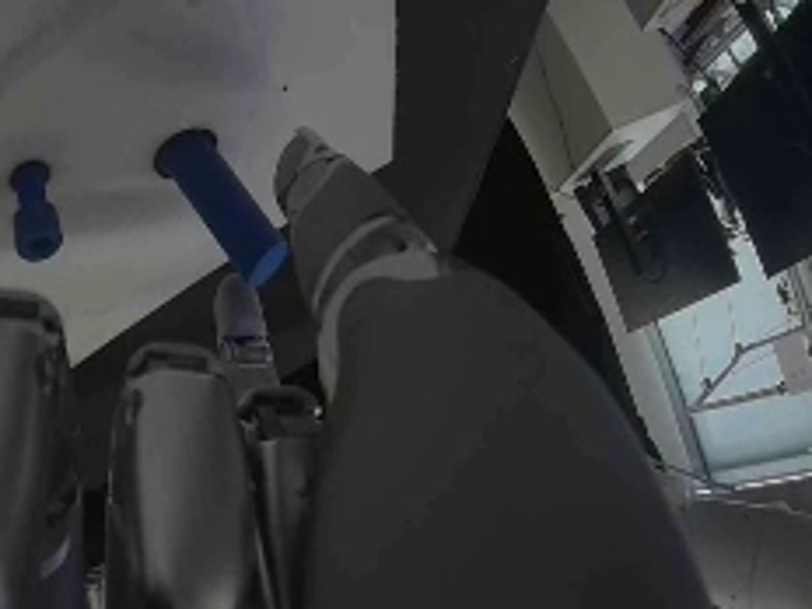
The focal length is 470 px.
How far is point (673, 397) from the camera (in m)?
2.943
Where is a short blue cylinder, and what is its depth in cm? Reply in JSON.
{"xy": [190, 159], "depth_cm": 13.6}
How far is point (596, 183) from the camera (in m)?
1.500
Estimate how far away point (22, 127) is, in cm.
9.9
